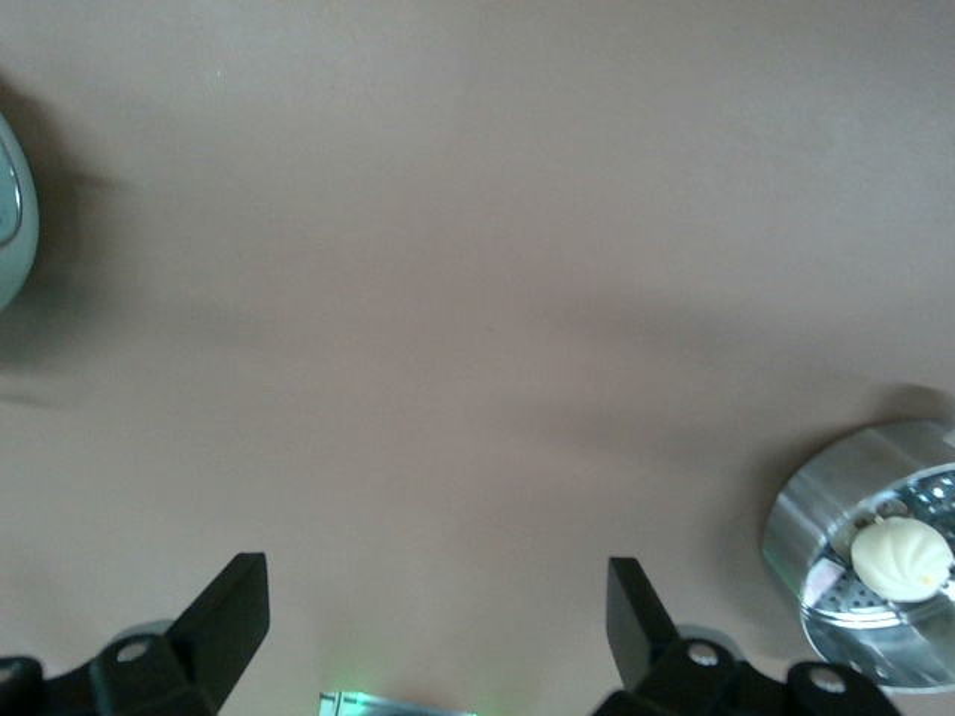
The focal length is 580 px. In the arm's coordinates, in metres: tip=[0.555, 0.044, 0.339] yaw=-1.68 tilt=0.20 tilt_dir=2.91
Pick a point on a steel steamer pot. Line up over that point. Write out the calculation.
Steel steamer pot: at (834, 515)
Going straight down, the gripper lands at: (473, 305)
Gap right in the image ≈ 0.293 m
Gap up in the image ≈ -0.161 m
Image right, in the arm's axes = (cos(yaw), sin(yaw)) = (cos(-1.68), sin(-1.68)) = (-0.109, -0.994)
Image up, in the arm's axes = (-sin(yaw), cos(yaw)) = (0.994, -0.109)
Move = gap right × image right + gap up × image up = 0.293 × (-0.109, -0.994) + (-0.161) × (0.994, -0.109) = (-0.192, -0.274) m
New position = tip + move = (0.555, 0.044) + (-0.192, -0.274) = (0.363, -0.230) m
Distance to move = √((-0.192)² + (-0.274)²) = 0.335 m
Lined up before the move (within 0.02 m)? 0.335 ≥ 0.02, so no
